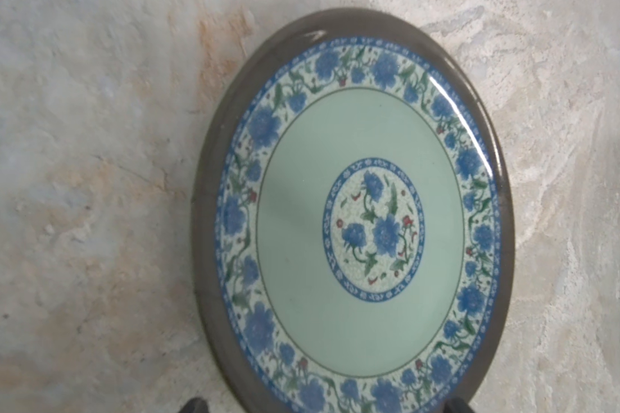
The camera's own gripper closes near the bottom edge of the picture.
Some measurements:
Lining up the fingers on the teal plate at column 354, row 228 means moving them 0.4 inches to the right and 0.5 inches up.
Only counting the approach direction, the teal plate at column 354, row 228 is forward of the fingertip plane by 2.5 inches.
